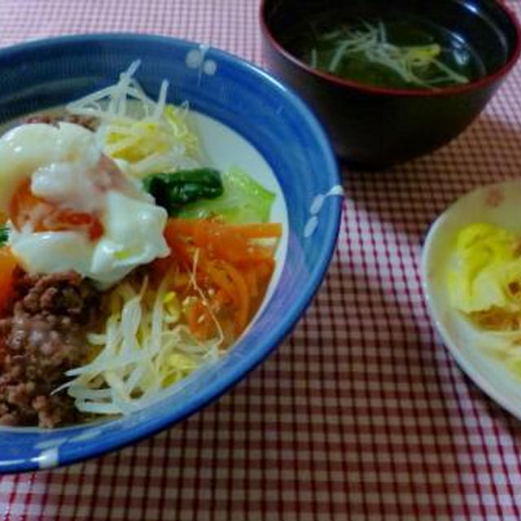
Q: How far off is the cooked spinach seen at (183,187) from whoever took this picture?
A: Approximately 17.5 in.
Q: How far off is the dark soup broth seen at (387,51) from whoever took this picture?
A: Approximately 20.8 in.
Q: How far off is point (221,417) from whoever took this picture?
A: Approximately 16.2 in.
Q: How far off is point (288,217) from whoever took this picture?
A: Approximately 16.5 in.
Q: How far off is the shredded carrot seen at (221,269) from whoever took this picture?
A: Approximately 16.2 in.
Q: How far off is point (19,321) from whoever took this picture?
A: Approximately 15.4 in.
